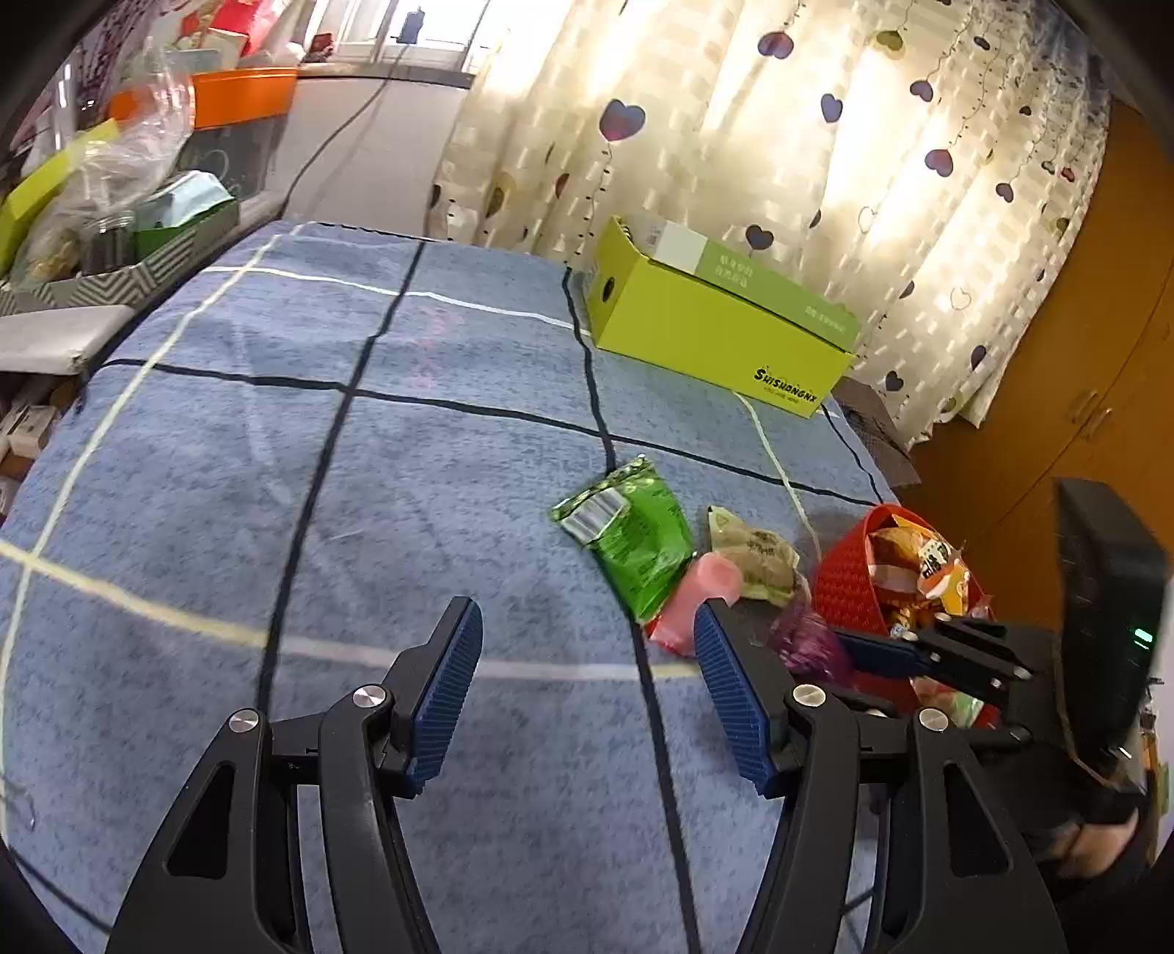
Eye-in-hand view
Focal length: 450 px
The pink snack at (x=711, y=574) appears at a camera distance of 19.9 cm.
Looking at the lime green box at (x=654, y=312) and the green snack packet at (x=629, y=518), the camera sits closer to the green snack packet.
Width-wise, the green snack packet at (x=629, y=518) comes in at 6.7 cm.
